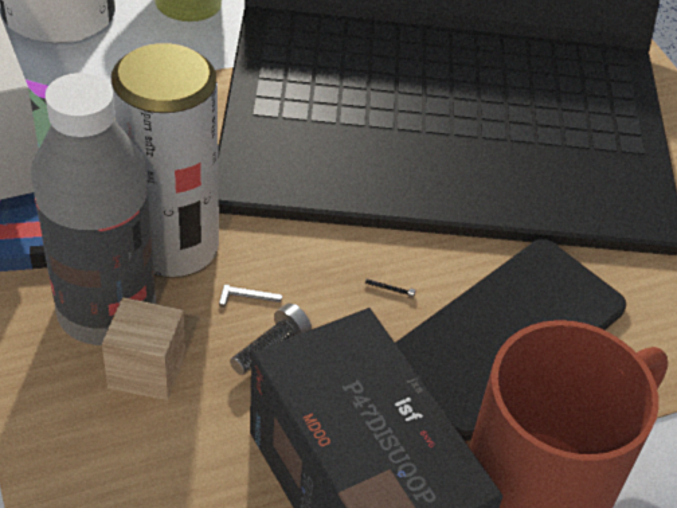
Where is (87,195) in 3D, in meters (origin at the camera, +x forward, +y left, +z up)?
(0.554, 0.119, 0.028)

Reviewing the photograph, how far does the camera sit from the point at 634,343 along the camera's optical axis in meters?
0.663

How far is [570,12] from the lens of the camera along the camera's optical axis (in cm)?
82.7

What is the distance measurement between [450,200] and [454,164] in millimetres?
34

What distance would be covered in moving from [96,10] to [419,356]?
0.349 m

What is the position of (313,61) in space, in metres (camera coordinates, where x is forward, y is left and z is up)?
(0.797, 0.017, 0.134)

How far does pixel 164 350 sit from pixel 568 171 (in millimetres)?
303

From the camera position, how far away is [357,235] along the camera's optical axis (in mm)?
705

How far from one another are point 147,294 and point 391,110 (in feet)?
0.755

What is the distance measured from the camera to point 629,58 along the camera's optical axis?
828 mm

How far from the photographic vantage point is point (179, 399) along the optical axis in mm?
615

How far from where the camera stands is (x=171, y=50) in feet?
1.967

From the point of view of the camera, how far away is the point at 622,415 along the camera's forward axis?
55.5 cm

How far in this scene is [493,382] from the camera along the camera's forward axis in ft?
1.693

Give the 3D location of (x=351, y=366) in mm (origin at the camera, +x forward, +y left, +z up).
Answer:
(549, -6, -54)

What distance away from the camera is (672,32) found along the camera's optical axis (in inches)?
79.55

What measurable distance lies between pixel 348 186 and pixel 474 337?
0.442ft
